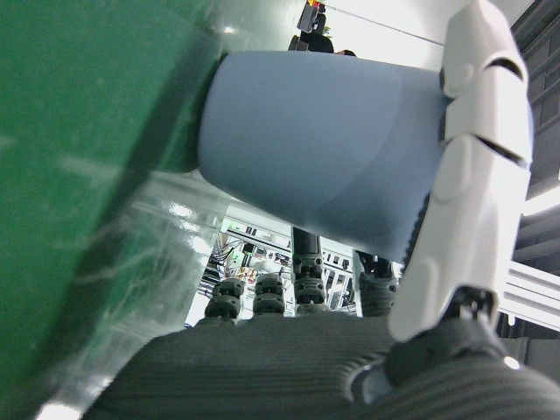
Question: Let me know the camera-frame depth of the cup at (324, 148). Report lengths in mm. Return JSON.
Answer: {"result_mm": 118}

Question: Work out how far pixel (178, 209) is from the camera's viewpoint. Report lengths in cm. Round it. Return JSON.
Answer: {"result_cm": 15}

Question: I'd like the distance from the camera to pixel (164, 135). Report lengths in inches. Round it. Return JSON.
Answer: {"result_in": 4}

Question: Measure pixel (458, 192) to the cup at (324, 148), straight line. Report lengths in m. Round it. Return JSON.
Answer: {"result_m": 0.05}

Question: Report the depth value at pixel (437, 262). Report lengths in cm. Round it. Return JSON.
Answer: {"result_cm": 7}

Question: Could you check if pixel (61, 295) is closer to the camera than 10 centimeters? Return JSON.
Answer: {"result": true}

